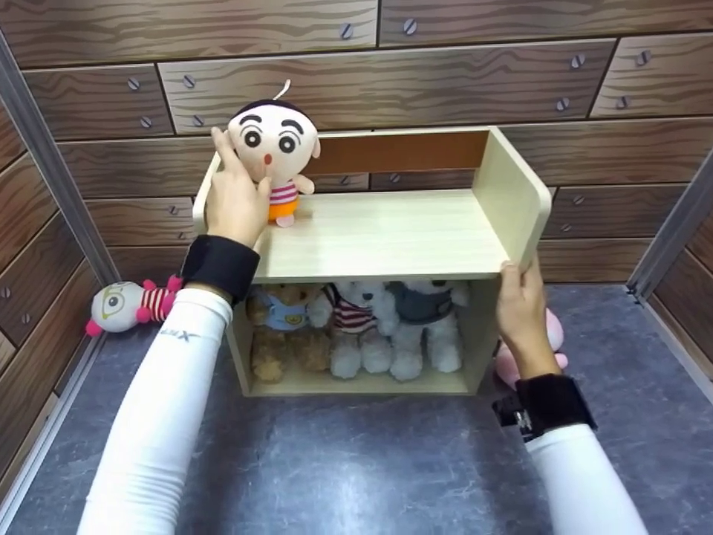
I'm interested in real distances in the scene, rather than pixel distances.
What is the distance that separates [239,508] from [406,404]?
313 millimetres

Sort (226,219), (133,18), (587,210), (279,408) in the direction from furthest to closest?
(587,210)
(279,408)
(133,18)
(226,219)

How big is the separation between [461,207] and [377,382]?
33.3 cm

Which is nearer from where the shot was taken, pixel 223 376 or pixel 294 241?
pixel 294 241

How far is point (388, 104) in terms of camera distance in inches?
26.62

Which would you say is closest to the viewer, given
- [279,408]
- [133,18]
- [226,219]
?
[226,219]

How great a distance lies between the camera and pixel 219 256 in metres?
0.38

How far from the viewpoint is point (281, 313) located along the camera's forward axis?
70.8 cm

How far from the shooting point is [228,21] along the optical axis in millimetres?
576

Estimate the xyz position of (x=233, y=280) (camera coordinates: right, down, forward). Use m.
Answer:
(-0.123, 0.013, 0.390)

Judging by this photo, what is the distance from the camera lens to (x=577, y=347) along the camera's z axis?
82.8 centimetres

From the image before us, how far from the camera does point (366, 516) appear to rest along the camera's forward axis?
1.926 ft

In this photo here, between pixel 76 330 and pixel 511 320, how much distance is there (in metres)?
0.83

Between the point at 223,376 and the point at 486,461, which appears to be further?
the point at 223,376

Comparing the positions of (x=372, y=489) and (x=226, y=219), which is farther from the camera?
(x=372, y=489)

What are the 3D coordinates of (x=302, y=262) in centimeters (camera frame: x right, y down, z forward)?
(-7.3, -0.7, 54.3)

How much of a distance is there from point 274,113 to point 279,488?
53.6cm

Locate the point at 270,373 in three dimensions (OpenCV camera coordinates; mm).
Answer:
(-151, 187, 697)

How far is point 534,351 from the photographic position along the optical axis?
0.50m

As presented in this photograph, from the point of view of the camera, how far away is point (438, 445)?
671 millimetres

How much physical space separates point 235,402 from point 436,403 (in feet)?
1.15

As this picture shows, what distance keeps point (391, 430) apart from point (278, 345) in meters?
0.24

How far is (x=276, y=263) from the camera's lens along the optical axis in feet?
1.76
